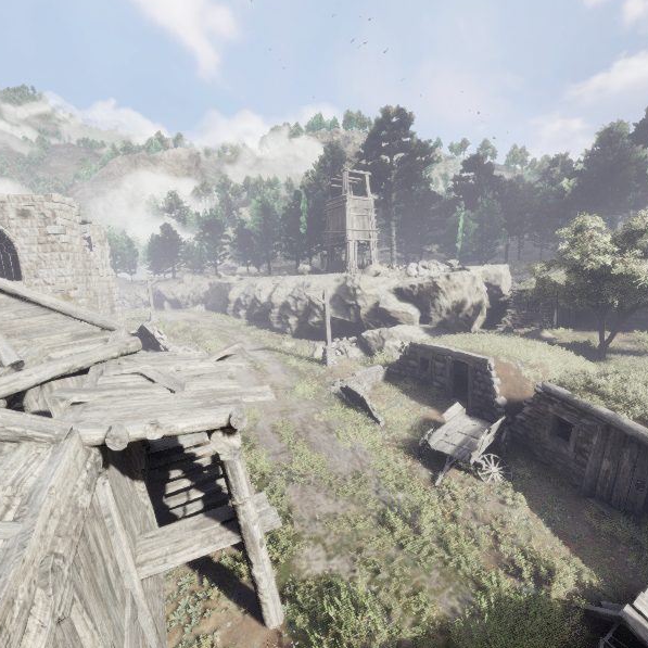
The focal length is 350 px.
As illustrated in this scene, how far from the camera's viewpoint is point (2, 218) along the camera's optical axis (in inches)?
693

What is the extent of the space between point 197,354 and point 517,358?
12991 mm

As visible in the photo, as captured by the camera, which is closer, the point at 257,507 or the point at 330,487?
the point at 257,507

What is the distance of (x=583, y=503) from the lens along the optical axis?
1009cm

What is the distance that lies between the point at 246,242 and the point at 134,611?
194ft

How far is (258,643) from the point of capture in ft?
23.5

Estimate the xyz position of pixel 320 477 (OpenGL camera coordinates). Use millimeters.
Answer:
(-96, -5111, -11659)

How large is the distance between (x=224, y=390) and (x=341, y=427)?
8271 millimetres

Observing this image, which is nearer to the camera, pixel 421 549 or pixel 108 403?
pixel 108 403

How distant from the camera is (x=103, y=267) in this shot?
79.0 feet

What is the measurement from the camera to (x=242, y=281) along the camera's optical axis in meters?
39.8

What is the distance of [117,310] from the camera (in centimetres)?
2389

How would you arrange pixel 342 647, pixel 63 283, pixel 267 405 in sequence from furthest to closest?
pixel 63 283, pixel 267 405, pixel 342 647

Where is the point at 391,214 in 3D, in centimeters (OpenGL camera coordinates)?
(720, 1169, -3672)

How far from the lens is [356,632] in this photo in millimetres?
6765

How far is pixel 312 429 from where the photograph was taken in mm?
14500

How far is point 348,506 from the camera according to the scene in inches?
410

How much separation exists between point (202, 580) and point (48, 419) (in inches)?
235

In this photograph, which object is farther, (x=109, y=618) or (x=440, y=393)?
(x=440, y=393)

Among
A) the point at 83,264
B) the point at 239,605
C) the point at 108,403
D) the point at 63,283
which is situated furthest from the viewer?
the point at 83,264

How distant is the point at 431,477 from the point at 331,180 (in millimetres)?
27668

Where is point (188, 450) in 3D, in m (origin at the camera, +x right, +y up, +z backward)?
(-4.14, -3.89, -10.79)

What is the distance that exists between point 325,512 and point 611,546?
24.7 feet
